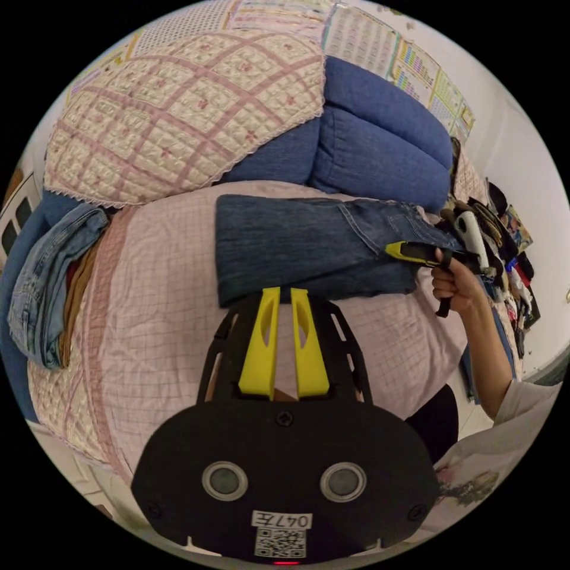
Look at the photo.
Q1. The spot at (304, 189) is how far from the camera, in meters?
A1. 0.769m

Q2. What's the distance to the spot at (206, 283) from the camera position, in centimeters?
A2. 42.3cm

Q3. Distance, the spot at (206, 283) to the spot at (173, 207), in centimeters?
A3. 41.3cm

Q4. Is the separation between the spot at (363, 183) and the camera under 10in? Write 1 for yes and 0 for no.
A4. 0

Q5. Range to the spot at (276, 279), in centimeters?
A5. 43.8cm

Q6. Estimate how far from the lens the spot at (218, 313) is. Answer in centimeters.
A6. 39.1cm

